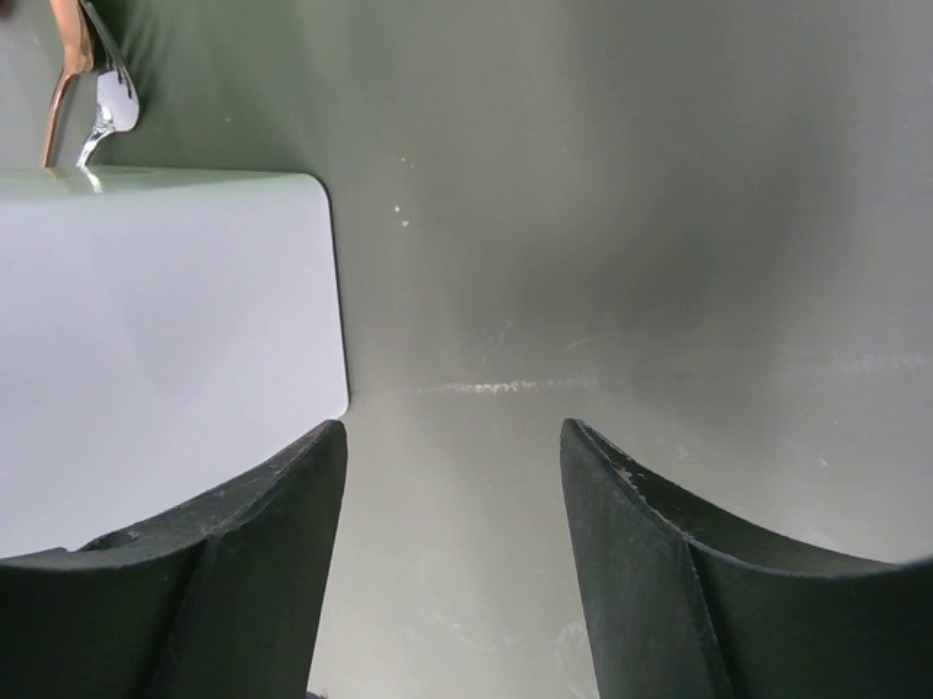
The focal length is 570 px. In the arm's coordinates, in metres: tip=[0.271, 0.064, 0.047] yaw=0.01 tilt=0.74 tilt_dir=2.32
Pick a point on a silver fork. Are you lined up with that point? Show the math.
Silver fork: at (118, 101)
Where the gripper would land if it went straight down: (515, 384)
Error right in the picture ≈ -0.174 m
Error up in the picture ≈ 0.086 m
Picture right, in the arm's axes = (cos(yaw), sin(yaw)) = (cos(0.01), sin(0.01)) = (1.000, 0.010)
Picture up, in the arm's axes = (-sin(yaw), cos(yaw)) = (-0.010, 1.000)
Move = error right · picture right + error up · picture up = -0.174 · (1.000, 0.010) + 0.086 · (-0.010, 1.000) = (-0.175, 0.084) m
Target = tip + move = (0.271, 0.064) + (-0.175, 0.084) = (0.096, 0.148) m
Distance to move = √((-0.175)² + 0.084²) = 0.194 m
Lined up (within 0.02 m)? 0.194 ≥ 0.02, so no
